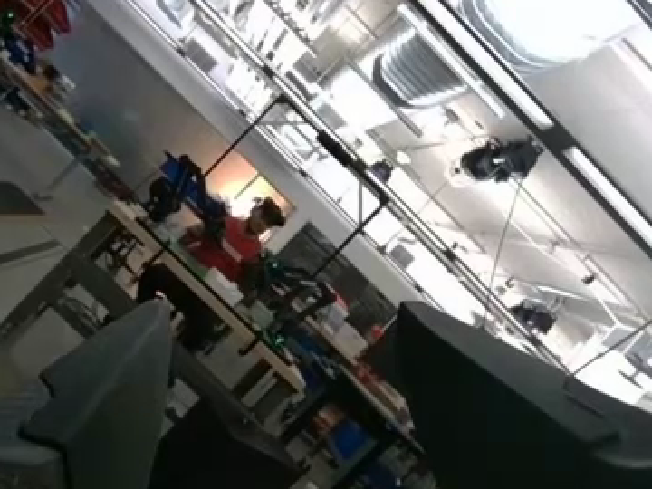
In the real scene, point (187, 201) and point (165, 441) are separated by 1.31 m, point to point.
The estimated depth of point (335, 225) from the camera is 4.68 m.
The Euclidean distance from point (201, 201) to point (345, 82) measures 2.16 m.
The depth of point (214, 386) is 2.55 m.
A straight line from point (214, 386) to point (335, 225) would be 2.33 m long.
For point (102, 279) versus point (201, 201), the deeper object is point (201, 201).
